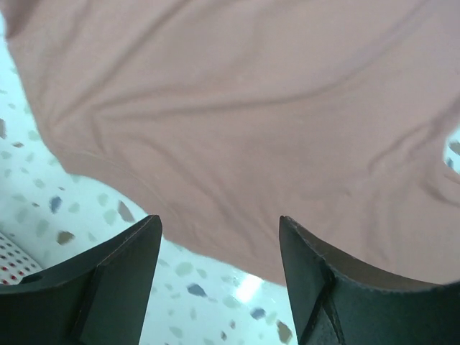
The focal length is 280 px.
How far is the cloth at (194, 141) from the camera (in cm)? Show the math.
Physical size: about 44.4 cm
Edges: (44, 141), (444, 141)
Size in the image = 444 - 44 = 400 px
Depth = focal length * physical size / size in the image = 280 * 44.4 / 400 = 31.1 cm
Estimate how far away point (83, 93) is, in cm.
30.5
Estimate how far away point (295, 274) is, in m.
0.110
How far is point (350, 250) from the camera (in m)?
0.311
